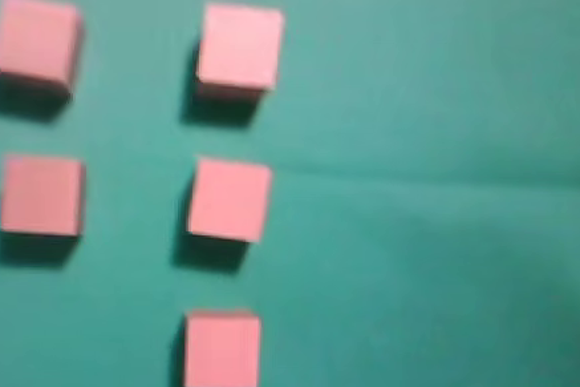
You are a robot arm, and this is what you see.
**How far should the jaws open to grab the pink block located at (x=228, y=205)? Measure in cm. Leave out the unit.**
2.9

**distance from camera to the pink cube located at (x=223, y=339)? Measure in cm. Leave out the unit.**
26.0

